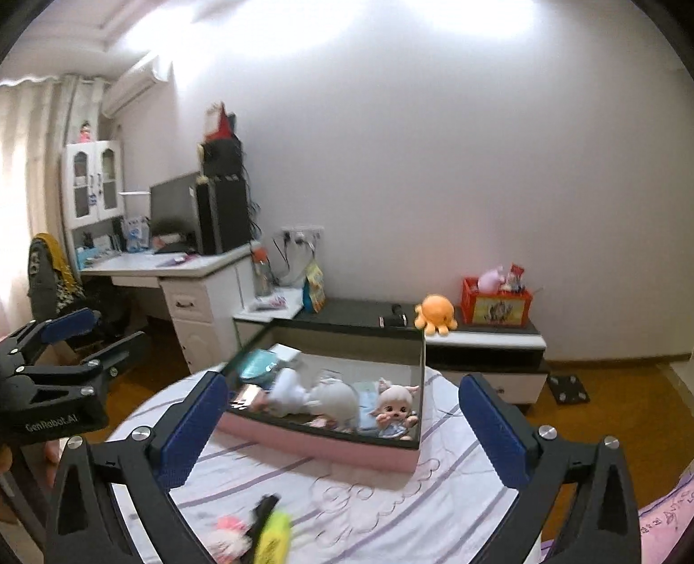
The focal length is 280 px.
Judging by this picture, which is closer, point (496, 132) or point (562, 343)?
point (496, 132)

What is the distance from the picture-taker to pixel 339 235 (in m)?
1.409

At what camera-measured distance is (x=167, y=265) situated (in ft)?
3.754

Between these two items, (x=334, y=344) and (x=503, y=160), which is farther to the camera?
(x=503, y=160)

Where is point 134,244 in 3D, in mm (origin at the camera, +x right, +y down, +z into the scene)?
(-1681, -322, 1712)

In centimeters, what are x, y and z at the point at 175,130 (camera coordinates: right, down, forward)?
(-115.8, -105.7, 142.1)

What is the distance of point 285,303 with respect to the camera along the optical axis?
1.318 m

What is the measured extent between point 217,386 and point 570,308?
175.7cm

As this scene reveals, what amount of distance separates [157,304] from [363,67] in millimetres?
2352

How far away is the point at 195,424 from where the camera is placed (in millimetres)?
74

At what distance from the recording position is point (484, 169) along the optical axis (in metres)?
1.138

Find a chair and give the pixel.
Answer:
(51,276)

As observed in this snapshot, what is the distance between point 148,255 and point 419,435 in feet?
6.166

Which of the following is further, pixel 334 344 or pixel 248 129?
pixel 248 129

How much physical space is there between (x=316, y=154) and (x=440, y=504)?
4.687 feet

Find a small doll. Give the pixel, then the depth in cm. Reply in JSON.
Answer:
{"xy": [393, 408], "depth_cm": 27.4}

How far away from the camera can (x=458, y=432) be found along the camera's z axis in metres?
0.292

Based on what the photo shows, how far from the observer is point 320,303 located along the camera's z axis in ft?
4.638

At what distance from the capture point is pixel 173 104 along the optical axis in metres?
1.359
